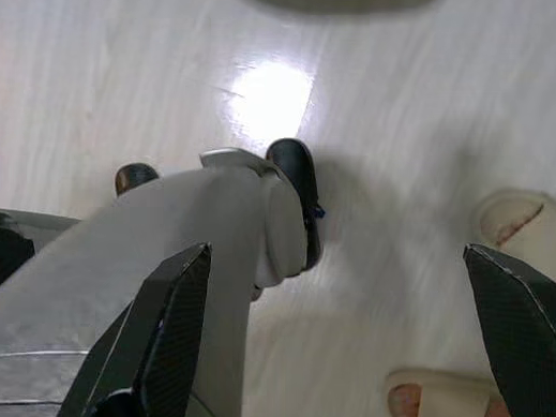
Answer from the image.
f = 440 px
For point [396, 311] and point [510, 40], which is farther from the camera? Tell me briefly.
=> That would be point [396, 311].
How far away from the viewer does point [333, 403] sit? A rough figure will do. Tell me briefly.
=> The depth is 0.68 meters.
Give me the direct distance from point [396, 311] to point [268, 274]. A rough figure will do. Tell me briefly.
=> 0.41 meters or so.
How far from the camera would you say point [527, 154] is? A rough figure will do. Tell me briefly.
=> 0.57 meters from the camera.
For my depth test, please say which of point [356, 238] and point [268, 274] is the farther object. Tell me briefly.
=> Point [356, 238] sits farther back.
